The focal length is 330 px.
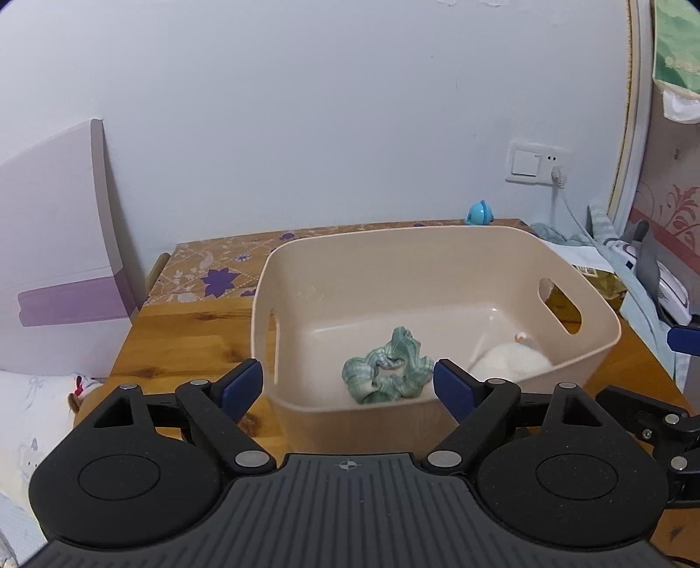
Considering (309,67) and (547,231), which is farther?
(547,231)

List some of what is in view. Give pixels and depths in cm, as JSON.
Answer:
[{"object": "beige bin", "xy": [437, 261], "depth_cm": 36.4}, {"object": "wooden table", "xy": [188, 331], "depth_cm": 38.8}]

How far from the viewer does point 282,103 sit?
479 mm

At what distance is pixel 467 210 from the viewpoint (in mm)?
642

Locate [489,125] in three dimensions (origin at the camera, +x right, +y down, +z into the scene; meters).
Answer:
(0.277, -0.316, 0.540)

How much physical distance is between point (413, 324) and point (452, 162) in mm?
366

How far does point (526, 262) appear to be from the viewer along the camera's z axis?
0.346 m

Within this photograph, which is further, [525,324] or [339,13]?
[339,13]

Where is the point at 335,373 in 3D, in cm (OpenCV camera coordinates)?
(-1.3, 9.1, 33.5)

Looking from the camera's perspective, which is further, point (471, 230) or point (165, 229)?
point (165, 229)

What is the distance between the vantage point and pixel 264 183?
55.7cm

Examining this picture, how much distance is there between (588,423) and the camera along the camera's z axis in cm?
6.7

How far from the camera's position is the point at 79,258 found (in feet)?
1.527

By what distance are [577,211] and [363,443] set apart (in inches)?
32.18

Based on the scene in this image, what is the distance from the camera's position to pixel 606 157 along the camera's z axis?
23.54 inches

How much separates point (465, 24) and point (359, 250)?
484mm

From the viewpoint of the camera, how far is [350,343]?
36.8 centimetres

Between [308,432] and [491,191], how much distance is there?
62.3 centimetres
